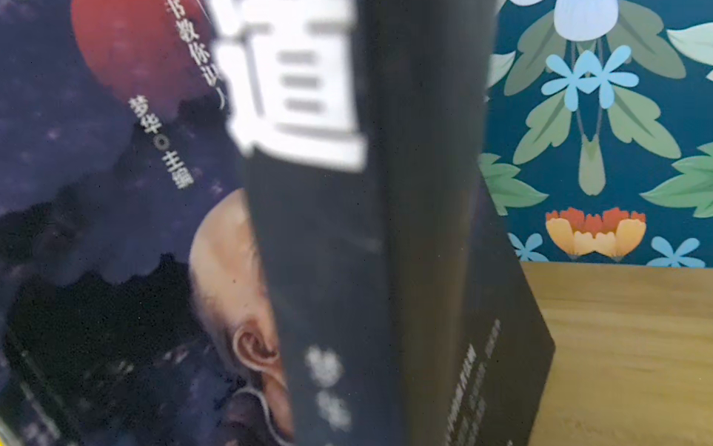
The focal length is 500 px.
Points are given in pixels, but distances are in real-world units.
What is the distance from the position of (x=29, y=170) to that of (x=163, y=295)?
0.108 ft

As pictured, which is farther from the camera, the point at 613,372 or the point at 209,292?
the point at 613,372

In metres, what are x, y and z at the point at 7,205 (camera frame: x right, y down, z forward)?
(-0.061, -0.003, 0.089)

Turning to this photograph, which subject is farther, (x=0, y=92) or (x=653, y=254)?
(x=653, y=254)

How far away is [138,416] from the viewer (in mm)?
99

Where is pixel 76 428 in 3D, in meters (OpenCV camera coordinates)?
(-0.049, 0.034, 0.092)

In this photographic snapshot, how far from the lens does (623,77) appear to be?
11.22 inches

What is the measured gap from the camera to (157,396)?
3.98 inches

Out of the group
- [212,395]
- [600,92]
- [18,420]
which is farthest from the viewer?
[600,92]

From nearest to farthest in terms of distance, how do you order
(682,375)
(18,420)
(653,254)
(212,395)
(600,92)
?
(18,420), (212,395), (682,375), (600,92), (653,254)

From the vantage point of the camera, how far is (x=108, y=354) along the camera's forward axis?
0.097m

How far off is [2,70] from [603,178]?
0.319 metres

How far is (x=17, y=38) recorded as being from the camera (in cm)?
9.4

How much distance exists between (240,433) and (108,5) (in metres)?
0.092

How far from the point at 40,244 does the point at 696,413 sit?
0.655 ft

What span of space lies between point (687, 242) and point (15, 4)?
1.165 feet

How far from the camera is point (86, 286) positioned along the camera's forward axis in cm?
9.6

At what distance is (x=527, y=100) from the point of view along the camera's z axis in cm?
31.6

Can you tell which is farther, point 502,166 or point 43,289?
point 502,166

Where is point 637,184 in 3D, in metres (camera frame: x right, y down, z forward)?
(0.178, -0.024, 0.311)

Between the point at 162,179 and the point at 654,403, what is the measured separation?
0.583ft

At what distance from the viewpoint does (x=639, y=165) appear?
0.999 feet

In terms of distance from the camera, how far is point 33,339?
8.9cm
